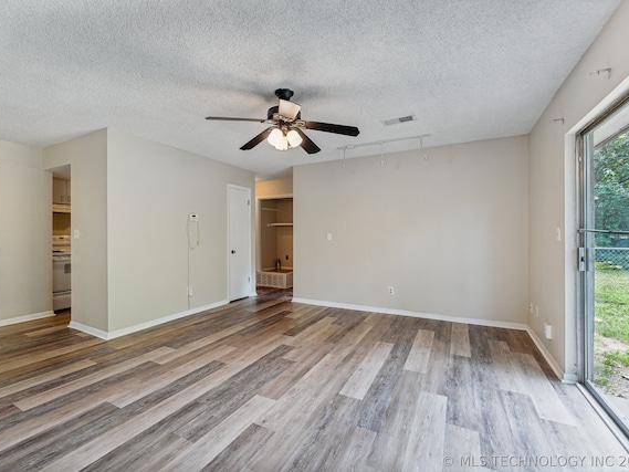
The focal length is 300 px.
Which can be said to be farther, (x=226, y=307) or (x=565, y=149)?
(x=226, y=307)

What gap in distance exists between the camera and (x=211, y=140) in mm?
4019

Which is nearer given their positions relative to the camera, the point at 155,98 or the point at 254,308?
the point at 155,98

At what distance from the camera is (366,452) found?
1743mm

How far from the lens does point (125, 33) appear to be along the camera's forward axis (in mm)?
1862

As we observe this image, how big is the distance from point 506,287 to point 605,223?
1987 millimetres

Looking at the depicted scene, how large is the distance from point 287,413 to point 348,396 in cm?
51

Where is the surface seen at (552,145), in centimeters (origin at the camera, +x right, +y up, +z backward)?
(225, 86, -296)

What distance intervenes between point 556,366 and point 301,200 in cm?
402

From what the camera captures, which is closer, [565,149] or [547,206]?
[565,149]

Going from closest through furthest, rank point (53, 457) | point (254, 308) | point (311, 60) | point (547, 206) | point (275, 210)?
point (53, 457) → point (311, 60) → point (547, 206) → point (254, 308) → point (275, 210)

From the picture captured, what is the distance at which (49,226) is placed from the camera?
4472mm

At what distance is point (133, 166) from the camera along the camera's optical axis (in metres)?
3.74

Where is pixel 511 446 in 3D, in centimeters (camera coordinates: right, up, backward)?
(114, -123, -181)

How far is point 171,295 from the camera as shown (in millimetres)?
4282

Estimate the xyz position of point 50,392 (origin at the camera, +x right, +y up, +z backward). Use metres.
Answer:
(-2.09, -1.24, -2.28)

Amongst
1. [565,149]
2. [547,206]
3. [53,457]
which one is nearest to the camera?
[53,457]

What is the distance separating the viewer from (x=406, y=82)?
258cm

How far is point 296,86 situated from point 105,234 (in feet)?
9.22

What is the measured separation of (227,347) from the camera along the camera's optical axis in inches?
129

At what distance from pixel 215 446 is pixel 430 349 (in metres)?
2.38

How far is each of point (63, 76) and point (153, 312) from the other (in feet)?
9.43

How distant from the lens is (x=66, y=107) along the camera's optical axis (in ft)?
9.50
